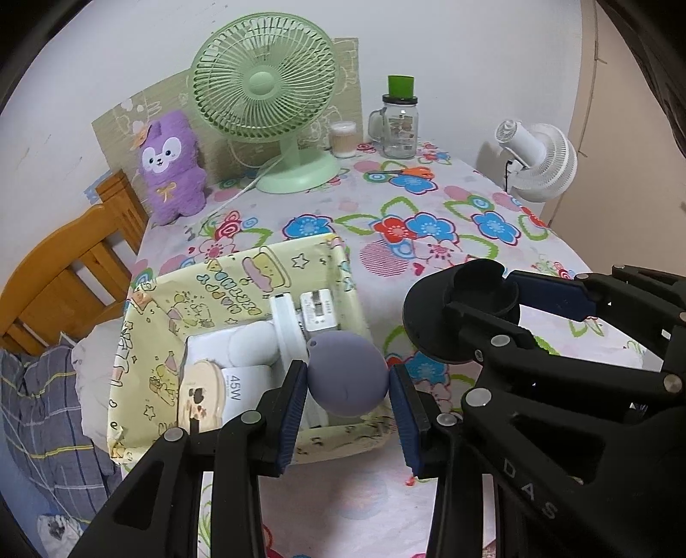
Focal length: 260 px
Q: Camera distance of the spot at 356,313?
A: Around 16.1 cm.
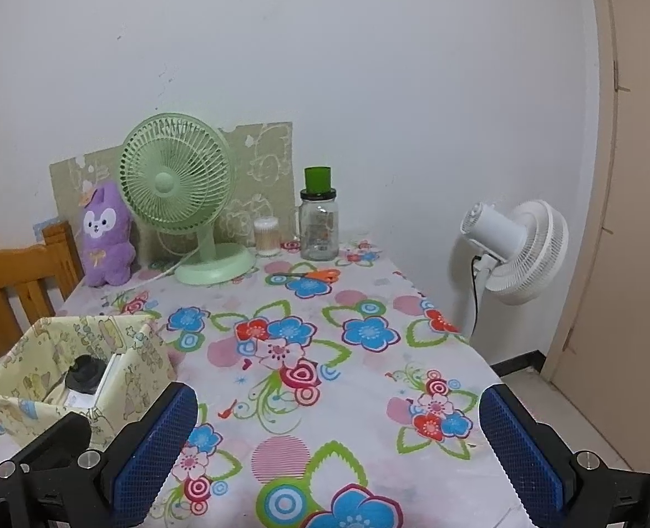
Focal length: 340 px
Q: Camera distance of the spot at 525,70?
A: Around 76.1 cm.
